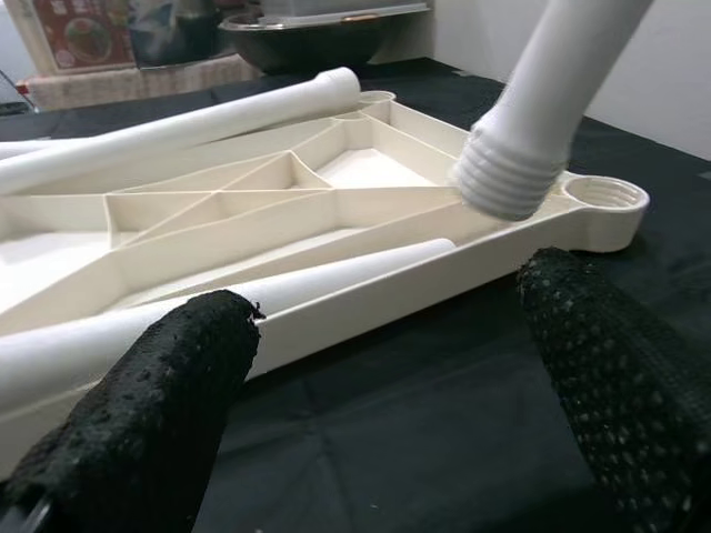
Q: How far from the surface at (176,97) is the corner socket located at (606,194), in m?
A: 0.643 metres
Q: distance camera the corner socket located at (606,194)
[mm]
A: 295 millimetres
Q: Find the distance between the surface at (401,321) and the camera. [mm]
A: 233 millimetres
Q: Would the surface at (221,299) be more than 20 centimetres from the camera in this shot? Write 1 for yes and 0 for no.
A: 0
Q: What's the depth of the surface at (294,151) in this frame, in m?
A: 0.374 metres
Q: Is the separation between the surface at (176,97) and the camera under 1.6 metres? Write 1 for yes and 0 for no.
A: 1
